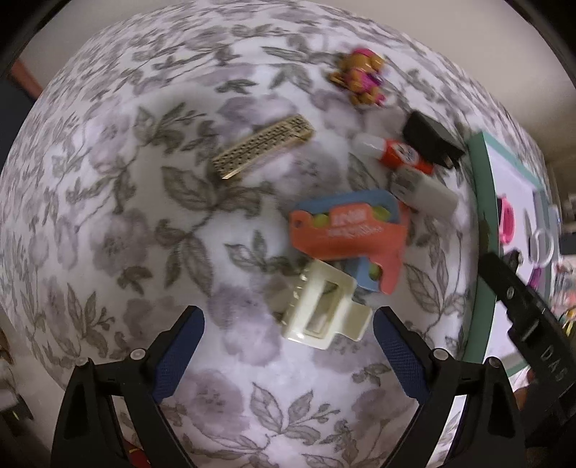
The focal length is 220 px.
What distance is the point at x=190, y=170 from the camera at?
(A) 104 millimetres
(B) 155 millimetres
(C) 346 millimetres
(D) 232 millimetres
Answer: B
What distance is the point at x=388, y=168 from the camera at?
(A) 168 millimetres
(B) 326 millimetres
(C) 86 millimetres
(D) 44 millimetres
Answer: A
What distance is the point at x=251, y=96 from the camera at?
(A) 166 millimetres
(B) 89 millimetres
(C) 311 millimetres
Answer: A
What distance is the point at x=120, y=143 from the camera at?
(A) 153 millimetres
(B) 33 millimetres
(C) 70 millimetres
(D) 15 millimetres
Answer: A
